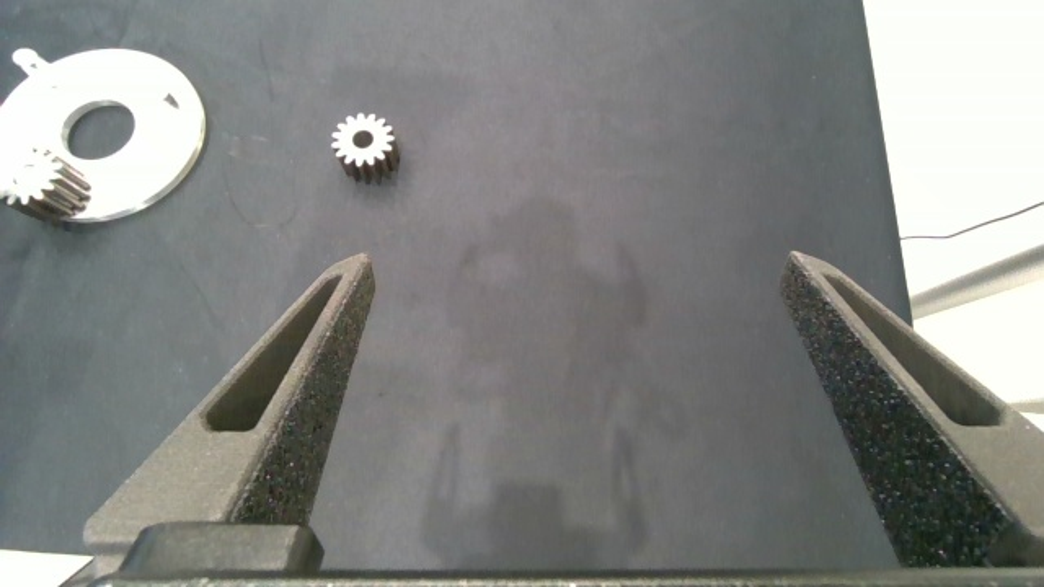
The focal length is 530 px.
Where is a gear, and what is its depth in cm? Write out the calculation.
Position in the image: (364, 145)
Endpoints: (347, 120), (387, 176)
Size in pixels = √((387 - 347)² + (176 - 120)²) = 69 px
True size ≈ 4.6 cm
Depth = focal length × true size / size in pixels = 530 × 4.6 / 69 = 35.3 cm
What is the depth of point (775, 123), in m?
0.419
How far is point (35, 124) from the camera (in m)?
0.376
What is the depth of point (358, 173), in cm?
37.5
